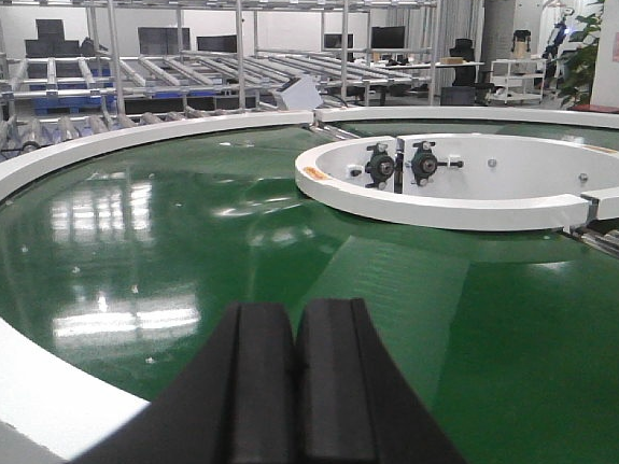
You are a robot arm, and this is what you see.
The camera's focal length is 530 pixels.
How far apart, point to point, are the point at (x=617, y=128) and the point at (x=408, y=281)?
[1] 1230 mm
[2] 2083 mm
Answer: [1] 1230 mm
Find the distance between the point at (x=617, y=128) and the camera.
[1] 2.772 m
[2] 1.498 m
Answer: [2] 1.498 m
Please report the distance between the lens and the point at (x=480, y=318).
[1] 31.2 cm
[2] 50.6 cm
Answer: [2] 50.6 cm
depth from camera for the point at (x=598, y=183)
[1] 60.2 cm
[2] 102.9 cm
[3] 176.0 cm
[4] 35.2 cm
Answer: [2] 102.9 cm
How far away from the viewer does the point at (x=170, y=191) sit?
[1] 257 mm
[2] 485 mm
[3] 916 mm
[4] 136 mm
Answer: [3] 916 mm
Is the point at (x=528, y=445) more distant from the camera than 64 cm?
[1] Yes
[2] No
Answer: [2] No
